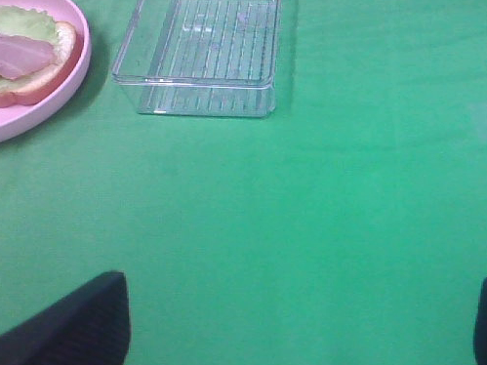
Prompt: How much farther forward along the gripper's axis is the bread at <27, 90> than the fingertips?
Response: 322 millimetres.

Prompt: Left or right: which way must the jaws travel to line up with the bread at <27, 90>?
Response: Left.

